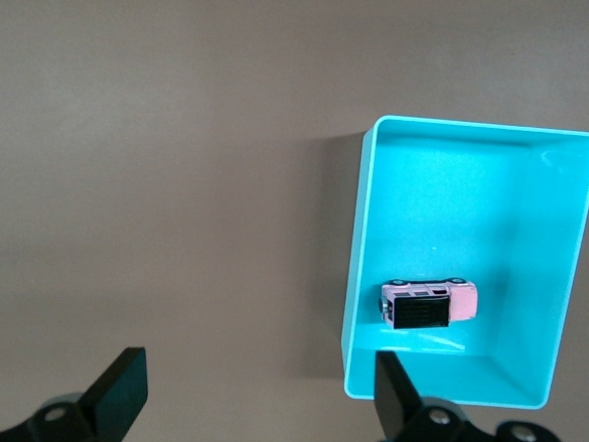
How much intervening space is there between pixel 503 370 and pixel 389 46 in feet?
1.466

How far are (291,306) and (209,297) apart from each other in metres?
0.113

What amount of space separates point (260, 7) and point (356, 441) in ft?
2.020

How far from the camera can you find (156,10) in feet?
1.542

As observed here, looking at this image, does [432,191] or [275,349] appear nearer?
[432,191]

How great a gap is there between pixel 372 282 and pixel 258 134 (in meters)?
0.251

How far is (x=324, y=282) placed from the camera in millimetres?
536

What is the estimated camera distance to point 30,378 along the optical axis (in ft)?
1.810

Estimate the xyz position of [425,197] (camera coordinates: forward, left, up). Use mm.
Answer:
(517, -173, 31)

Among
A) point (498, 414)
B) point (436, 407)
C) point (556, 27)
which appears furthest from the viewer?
point (498, 414)

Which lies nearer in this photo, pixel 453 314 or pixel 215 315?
pixel 453 314

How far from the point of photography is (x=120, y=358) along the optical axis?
0.137 meters

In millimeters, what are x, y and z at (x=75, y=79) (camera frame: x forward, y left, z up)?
(482, 277, 179)

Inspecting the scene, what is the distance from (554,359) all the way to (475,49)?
0.381 metres

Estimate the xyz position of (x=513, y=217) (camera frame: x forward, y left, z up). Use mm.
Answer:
(522, -294, 4)

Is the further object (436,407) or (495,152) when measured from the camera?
(495,152)

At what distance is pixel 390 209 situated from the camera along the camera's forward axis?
519 mm

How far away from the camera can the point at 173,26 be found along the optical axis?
474 millimetres

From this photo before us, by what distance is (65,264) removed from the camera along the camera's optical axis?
1.716 feet

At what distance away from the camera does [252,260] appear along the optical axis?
0.528 m

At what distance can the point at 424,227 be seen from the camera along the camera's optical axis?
0.524 m

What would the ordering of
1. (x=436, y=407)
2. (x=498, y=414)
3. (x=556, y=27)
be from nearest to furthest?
(x=436, y=407) < (x=556, y=27) < (x=498, y=414)

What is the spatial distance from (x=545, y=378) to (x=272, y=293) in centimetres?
33.9
